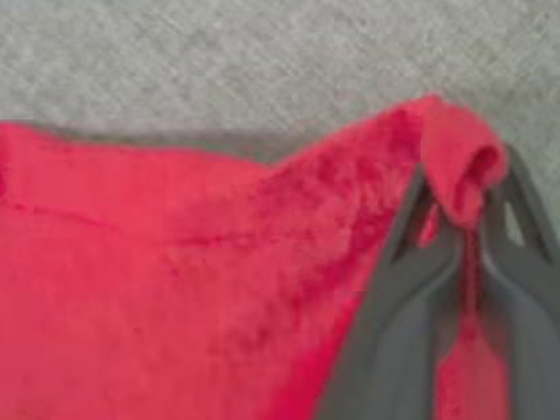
<question>From the camera's viewpoint, is the spot at (539,161) closer in than the spot at (533,316)?
1. Yes
2. No</question>
<answer>2</answer>
<question>How far does the camera sit from the spot at (46,230)?
1. 0.13m
2. 1.28m
3. 0.28m
4. 0.60m</question>
<answer>1</answer>
<question>From where this photo was taken, how far away is the spot at (220,136)?
1. 0.19m
2. 0.08m
3. 0.05m
4. 0.12m</question>
<answer>4</answer>
<question>Of the spot at (535,273) and the spot at (55,352), which sits deeper in the scene?
1. the spot at (535,273)
2. the spot at (55,352)</question>
<answer>2</answer>
<question>Work out how far the spot at (282,227) is from the camera's viewpoint.
1. 0.07m
2. 0.12m</question>
<answer>2</answer>
